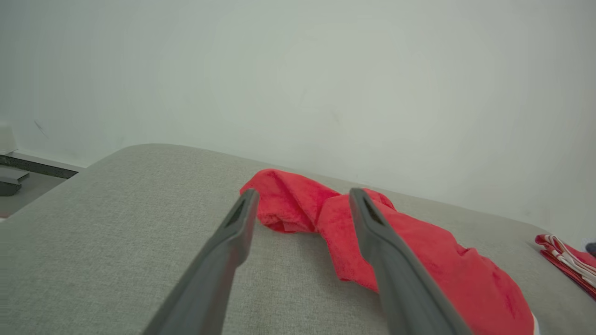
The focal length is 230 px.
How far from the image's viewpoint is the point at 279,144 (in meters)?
0.70

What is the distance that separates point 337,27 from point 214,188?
1.644ft

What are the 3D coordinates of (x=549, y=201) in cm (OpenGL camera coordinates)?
(102.1, -15.9, -87.2)

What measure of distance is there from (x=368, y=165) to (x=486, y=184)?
1.520 ft

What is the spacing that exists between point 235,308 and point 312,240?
11.2 centimetres

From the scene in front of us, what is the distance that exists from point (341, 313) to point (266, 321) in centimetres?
6.8

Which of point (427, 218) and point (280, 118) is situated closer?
point (427, 218)

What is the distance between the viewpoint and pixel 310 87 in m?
0.63

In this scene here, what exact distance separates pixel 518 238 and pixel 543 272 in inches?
4.05

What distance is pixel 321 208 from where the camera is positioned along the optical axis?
23.9 centimetres

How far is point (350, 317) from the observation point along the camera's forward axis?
0.20 meters

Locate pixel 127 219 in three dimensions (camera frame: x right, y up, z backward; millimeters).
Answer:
(-182, -61, -241)

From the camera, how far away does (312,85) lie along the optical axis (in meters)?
0.63

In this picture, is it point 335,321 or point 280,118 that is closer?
point 335,321

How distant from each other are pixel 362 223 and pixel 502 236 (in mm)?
510

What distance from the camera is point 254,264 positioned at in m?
0.23

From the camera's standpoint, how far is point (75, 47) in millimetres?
555

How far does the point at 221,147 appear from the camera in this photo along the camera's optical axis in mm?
701

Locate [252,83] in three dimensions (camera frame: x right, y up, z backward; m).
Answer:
(-0.122, 0.215, -0.621)

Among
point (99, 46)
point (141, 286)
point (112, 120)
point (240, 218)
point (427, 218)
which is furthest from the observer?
point (112, 120)

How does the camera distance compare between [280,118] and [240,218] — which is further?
[280,118]

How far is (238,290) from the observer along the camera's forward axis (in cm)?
20.0

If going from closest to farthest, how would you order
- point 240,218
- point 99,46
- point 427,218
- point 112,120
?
1. point 240,218
2. point 427,218
3. point 99,46
4. point 112,120
